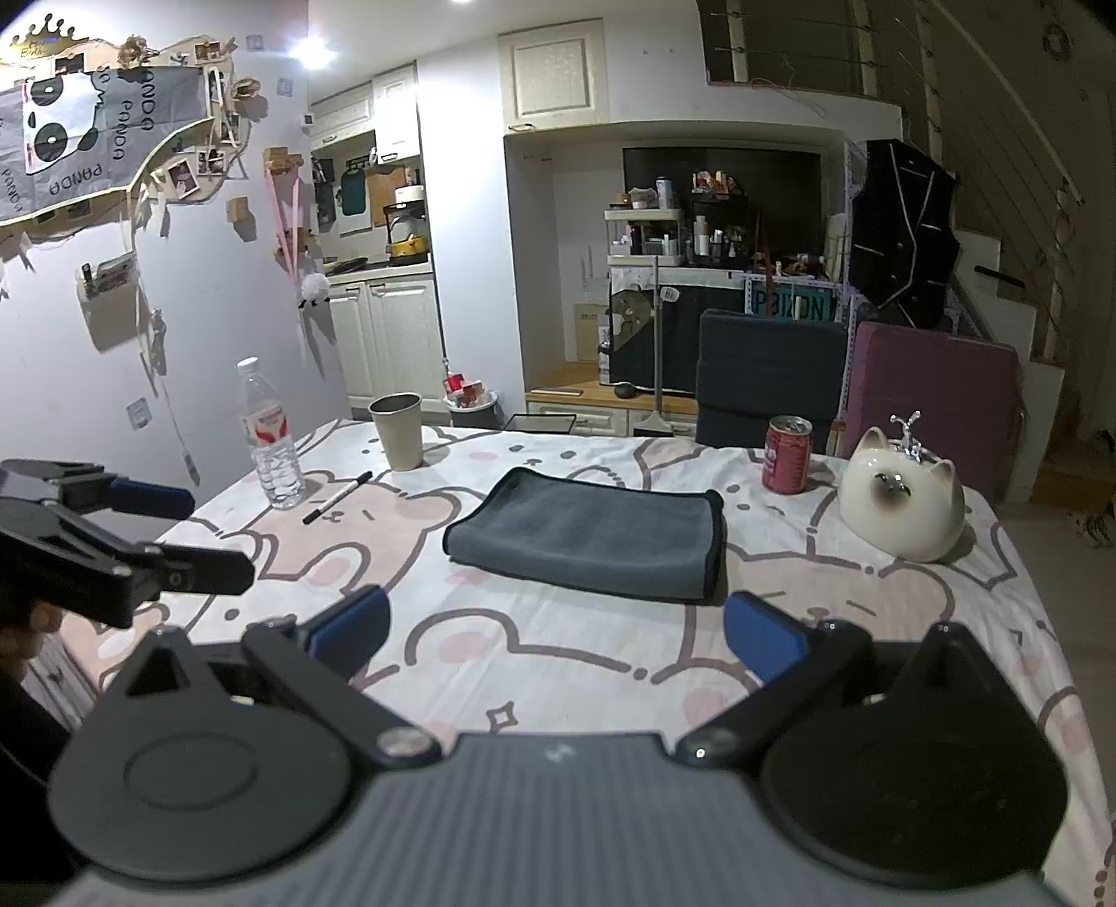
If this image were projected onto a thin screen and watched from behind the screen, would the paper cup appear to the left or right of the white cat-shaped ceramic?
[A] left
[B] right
B

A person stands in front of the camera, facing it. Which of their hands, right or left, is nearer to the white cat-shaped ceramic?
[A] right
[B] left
B

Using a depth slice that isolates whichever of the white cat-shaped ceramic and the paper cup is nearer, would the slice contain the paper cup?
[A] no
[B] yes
A

